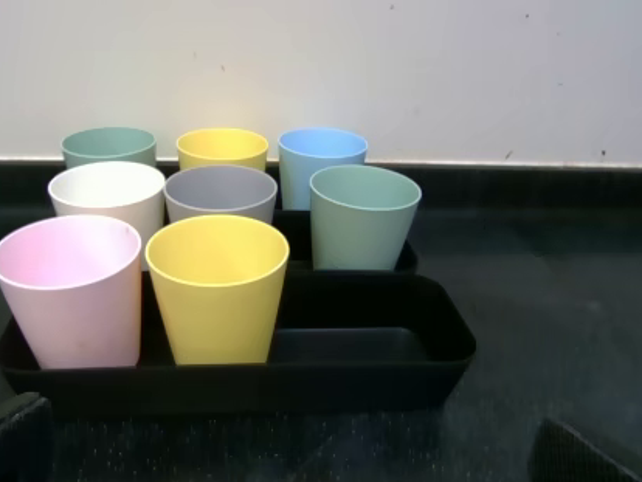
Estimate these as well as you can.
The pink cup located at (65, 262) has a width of 6.7 centimetres.
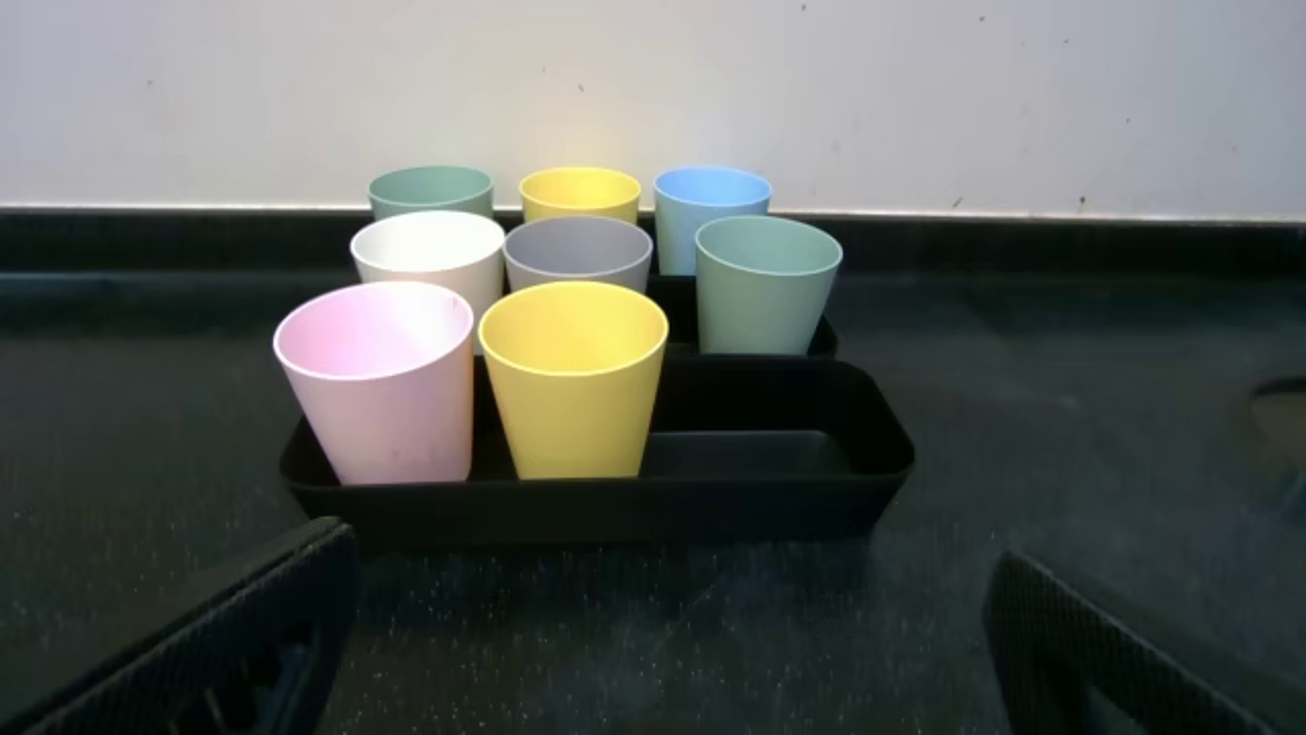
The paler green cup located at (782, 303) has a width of 7.0 centimetres.
